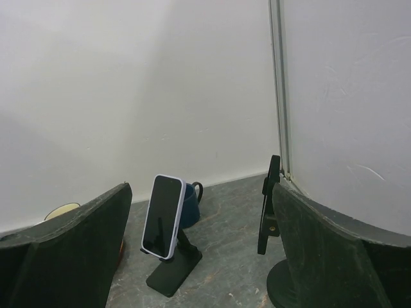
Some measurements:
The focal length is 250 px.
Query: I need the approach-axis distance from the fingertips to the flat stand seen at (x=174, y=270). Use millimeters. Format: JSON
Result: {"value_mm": 72}
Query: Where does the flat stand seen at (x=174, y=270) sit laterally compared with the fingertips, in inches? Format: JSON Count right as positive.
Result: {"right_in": -2.3}
